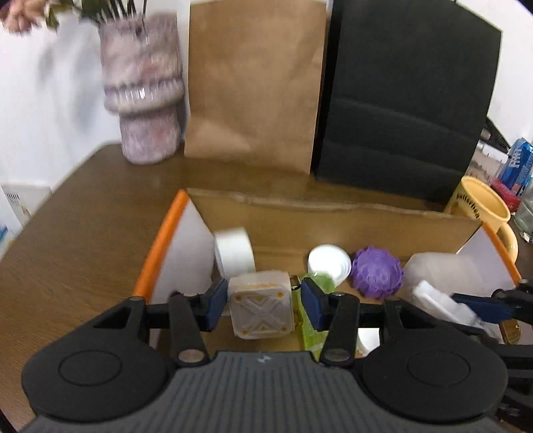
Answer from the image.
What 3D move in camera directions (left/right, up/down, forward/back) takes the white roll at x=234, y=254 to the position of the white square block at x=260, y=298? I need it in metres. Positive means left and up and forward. -0.021, -0.017, -0.058
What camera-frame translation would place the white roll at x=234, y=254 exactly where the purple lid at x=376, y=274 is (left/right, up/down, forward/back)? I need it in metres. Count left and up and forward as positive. -0.125, -0.022, 0.017
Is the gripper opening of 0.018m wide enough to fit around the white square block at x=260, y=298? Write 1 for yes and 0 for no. 0
